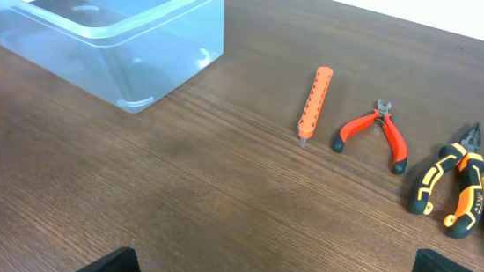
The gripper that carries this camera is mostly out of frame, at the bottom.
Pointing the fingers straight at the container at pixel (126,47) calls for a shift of 136 millimeters to the left and 55 millimeters up.
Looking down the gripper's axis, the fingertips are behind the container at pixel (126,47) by 205 millimeters.
